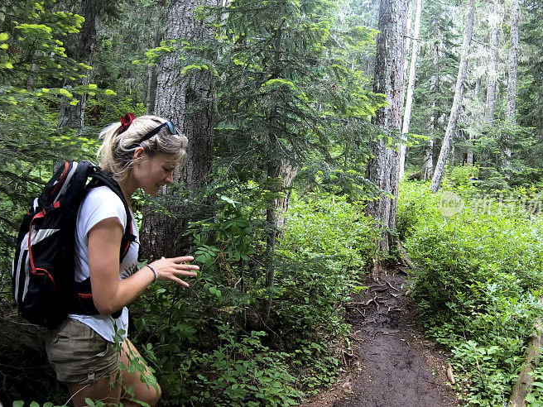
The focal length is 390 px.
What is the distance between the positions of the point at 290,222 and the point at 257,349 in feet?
8.97

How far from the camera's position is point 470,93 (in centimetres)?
2366

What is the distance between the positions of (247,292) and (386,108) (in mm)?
6232

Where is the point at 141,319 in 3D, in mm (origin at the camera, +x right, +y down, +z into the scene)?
(-1019, 919, 3109)

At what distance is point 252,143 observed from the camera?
418cm

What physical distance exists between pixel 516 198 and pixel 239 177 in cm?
1387

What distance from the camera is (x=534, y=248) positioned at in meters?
6.12

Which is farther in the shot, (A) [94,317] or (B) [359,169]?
(B) [359,169]

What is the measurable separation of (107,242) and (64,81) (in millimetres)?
3957

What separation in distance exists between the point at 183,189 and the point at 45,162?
1.45 m

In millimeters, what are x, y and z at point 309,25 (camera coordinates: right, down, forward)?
(405, -1860, 4007)

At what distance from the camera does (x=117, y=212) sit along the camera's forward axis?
1917mm

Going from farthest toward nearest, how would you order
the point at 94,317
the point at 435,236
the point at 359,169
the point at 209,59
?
1. the point at 359,169
2. the point at 435,236
3. the point at 209,59
4. the point at 94,317

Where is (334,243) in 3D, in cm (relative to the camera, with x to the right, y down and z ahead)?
(100, 63, 605)

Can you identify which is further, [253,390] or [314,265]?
[314,265]

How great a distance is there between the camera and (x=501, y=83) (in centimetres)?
2478

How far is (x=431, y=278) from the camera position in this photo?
6.21 m

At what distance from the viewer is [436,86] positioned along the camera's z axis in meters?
23.5

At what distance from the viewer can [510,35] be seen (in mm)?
20774

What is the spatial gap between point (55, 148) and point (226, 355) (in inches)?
101

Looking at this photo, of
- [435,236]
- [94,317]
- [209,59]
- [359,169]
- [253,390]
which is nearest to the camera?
[94,317]

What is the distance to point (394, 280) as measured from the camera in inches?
325

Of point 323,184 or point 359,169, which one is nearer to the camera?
point 323,184
